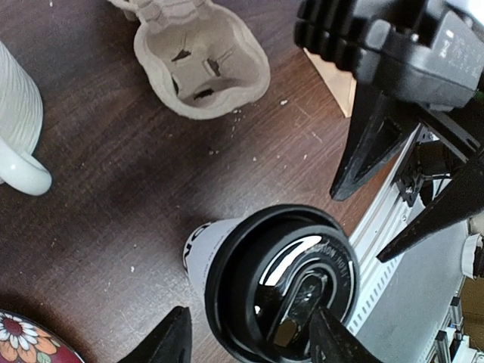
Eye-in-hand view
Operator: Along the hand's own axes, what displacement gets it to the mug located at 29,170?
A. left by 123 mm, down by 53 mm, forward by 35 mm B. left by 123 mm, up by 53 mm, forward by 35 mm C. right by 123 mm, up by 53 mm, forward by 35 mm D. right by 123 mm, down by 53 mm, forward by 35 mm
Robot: B
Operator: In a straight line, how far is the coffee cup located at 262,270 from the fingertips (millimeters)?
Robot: 21 mm
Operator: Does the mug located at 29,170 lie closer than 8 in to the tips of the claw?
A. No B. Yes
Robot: B
